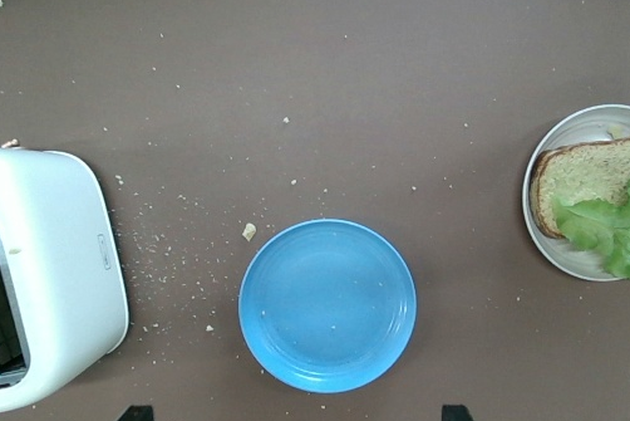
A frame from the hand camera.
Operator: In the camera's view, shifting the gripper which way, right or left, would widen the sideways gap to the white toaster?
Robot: right
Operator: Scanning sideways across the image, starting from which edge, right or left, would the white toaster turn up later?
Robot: right
